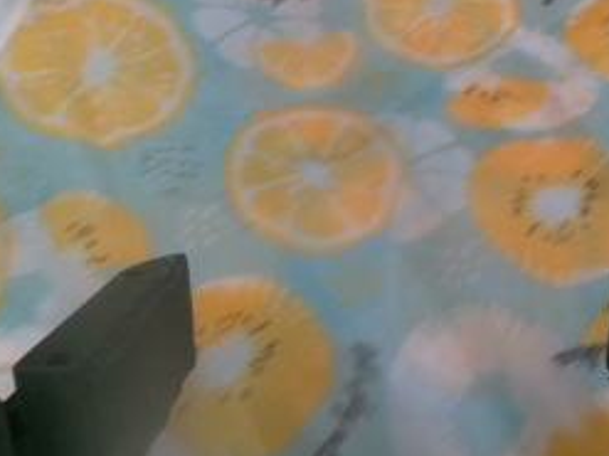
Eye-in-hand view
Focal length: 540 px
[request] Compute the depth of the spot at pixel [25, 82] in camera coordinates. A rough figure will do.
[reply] 18 centimetres
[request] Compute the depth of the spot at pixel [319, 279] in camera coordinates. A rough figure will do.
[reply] 13 centimetres
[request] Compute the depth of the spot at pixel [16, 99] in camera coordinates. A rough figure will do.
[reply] 18 centimetres
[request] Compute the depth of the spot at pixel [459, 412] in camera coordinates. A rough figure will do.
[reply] 11 centimetres
